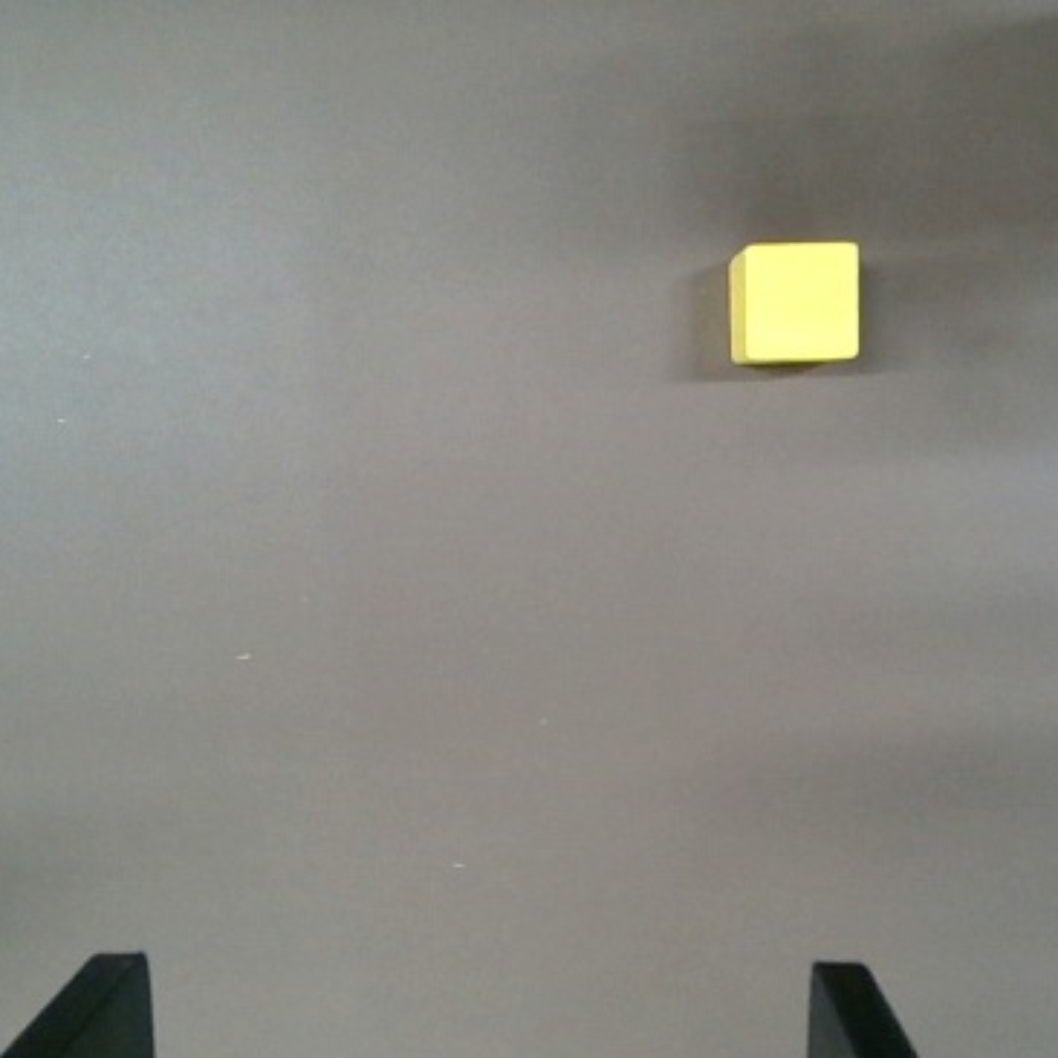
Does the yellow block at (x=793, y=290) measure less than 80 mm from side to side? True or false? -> True.
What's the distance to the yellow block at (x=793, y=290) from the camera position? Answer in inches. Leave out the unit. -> 19.0
